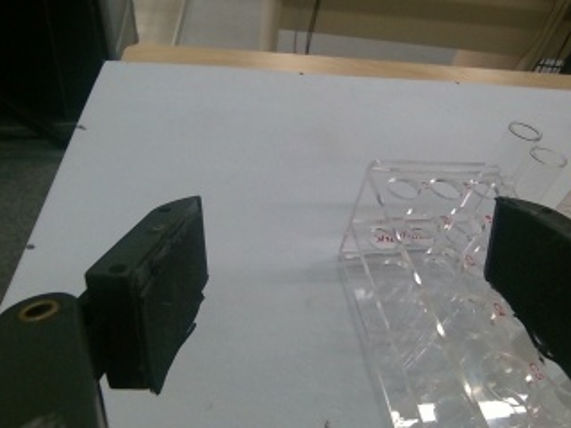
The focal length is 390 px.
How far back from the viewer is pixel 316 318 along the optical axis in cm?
21.2

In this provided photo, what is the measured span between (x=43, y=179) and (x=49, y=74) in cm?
32.3

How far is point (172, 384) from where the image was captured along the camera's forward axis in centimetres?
17.9

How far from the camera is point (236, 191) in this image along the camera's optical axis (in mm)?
278

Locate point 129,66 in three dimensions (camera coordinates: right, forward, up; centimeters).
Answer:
(-15.5, 39.2, 14.6)

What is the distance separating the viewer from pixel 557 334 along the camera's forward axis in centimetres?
7.6

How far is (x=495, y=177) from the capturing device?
7.27 inches

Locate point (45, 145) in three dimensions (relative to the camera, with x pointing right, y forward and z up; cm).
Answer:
(-82.0, 136.5, 23.6)

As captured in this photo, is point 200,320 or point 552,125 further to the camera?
point 552,125

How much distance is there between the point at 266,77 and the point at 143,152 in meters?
0.175

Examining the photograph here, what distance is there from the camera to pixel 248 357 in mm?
192

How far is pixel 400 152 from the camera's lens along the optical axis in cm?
34.1

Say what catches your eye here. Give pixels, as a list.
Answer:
- clear rack [427, 268]

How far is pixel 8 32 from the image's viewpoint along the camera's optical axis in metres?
1.118

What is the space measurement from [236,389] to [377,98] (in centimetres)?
33.3

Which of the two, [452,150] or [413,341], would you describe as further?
[452,150]

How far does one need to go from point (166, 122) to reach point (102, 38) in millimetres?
1158

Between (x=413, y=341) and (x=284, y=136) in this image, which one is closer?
(x=413, y=341)
